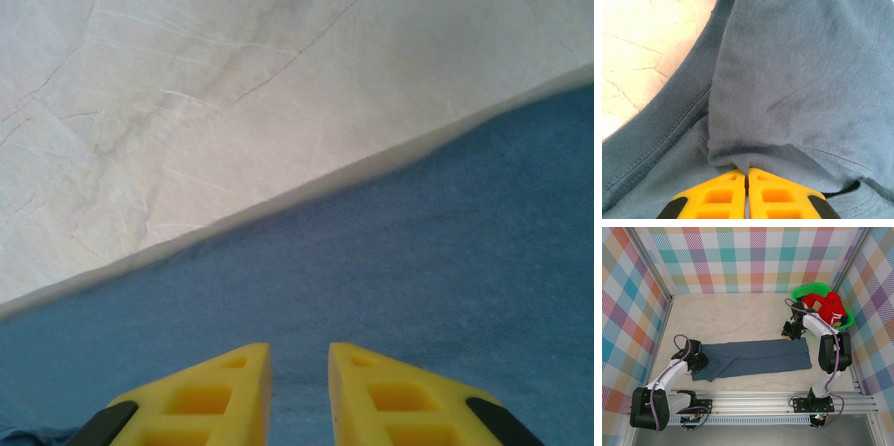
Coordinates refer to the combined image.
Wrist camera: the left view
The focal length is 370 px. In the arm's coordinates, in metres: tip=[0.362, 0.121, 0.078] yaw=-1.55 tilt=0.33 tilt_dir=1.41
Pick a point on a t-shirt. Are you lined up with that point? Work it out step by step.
T-shirt: at (417, 241)
Where the gripper would land: (348, 248)
Gap right in the image ≈ 0.026 m
Gap up in the image ≈ 0.006 m
Image right, in the arm's axes = (cos(yaw), sin(yaw)) = (cos(-1.55), sin(-1.55)) = (0.021, -1.000)
Image up, in the arm's axes = (-sin(yaw), cos(yaw)) = (1.000, 0.021)
Move = gap right × image right + gap up × image up = 0.026 × (0.021, -1.000) + 0.006 × (1.000, 0.021) = (0.007, -0.026) m
Target = tip + move = (0.362, 0.121) + (0.007, -0.026) = (0.369, 0.095) m
Distance to move = √(0.007² + (-0.026)²) = 0.027 m
Lined up (within 0.02 m)? 0.027 ≥ 0.02, so no
